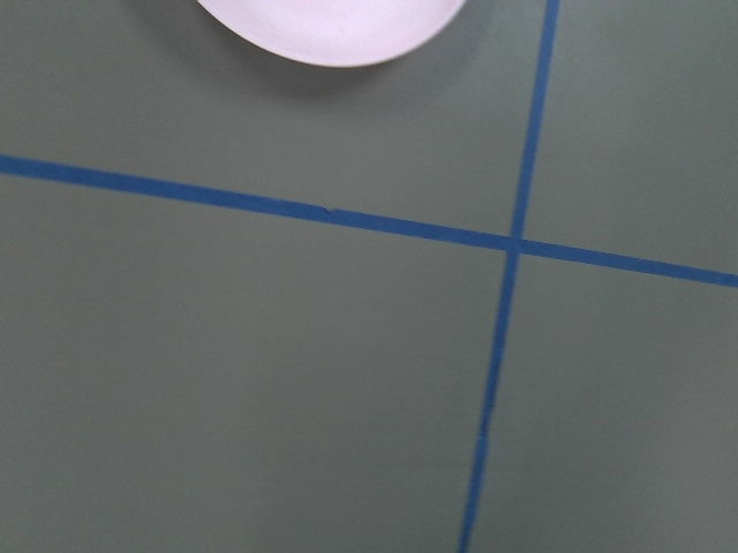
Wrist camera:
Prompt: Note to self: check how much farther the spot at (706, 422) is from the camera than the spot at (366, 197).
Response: Roughly 8.3 cm.

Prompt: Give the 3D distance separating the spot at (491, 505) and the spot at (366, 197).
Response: Roughly 23.5 cm.

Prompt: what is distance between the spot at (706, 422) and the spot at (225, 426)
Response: The distance is about 37.4 cm.

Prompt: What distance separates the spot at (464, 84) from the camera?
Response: 35.9 cm, roughly.

